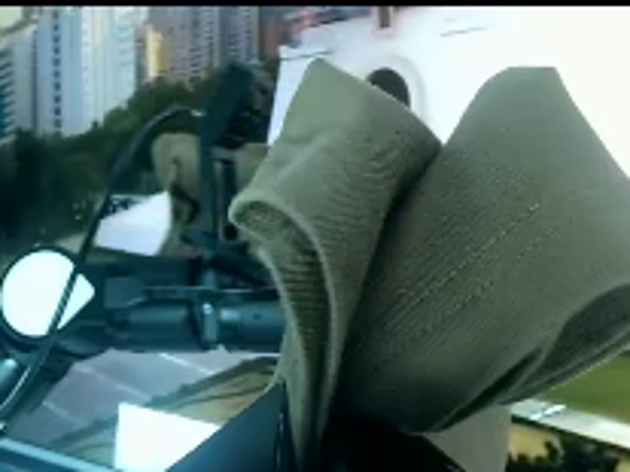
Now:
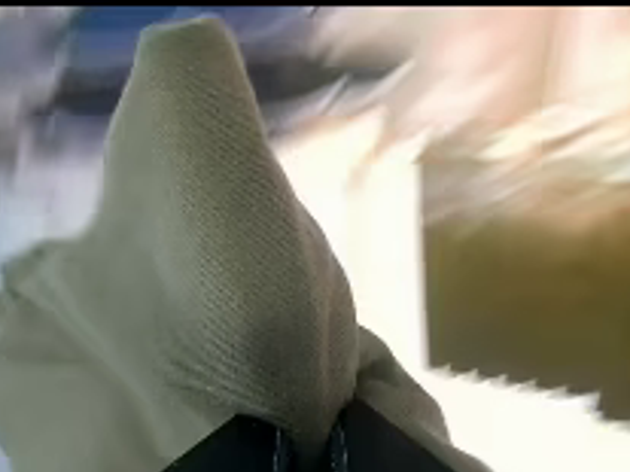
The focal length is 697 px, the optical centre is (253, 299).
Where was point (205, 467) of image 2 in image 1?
on the gripper
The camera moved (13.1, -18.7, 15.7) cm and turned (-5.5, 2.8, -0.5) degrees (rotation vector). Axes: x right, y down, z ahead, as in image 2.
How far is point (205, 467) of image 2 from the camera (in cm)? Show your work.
Match in image 1: it moves with the camera, so can't triangulate
Depth ≈ 11.5 cm
